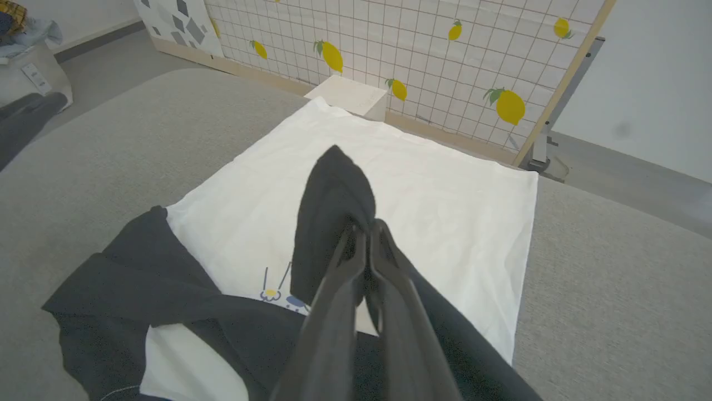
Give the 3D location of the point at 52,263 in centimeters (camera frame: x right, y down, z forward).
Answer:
(-31.3, 6.5, 26.8)

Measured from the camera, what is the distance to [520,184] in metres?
0.345

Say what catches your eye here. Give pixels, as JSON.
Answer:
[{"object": "black sleeve", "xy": [328, 233]}]

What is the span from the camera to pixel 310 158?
1.178 ft

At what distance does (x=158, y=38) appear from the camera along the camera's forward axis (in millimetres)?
1346

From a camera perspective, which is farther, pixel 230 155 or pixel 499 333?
pixel 230 155

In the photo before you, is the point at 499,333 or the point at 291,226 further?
the point at 291,226

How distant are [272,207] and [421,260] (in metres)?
0.166

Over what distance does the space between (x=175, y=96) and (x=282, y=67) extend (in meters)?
0.694

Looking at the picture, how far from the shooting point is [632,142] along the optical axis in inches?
31.31

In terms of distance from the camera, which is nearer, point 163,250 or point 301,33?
point 163,250

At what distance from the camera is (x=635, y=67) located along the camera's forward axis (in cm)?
68.2

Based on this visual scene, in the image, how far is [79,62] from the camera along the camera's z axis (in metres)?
1.395

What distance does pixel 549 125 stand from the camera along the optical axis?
0.868 meters

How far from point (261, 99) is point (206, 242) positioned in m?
0.293

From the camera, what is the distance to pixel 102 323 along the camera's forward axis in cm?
21.9

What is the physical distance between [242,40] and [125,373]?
47.48 inches

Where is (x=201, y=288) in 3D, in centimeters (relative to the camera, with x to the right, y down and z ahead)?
(-13.2, 7.6, 23.3)
